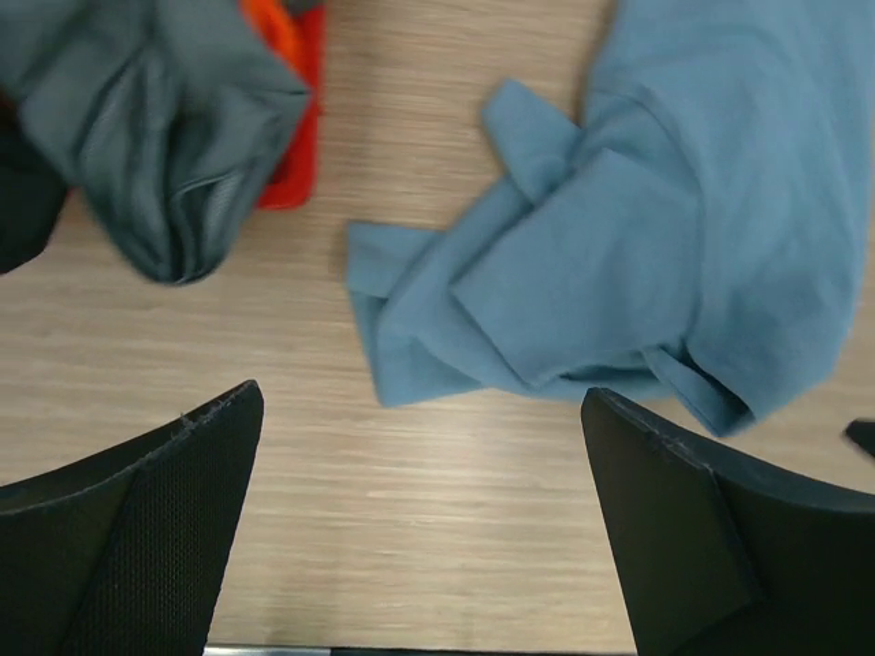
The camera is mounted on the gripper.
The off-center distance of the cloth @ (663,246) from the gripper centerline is 15.1 centimeters to the right.
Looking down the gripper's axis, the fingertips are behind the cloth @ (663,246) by 18.1 centimeters.
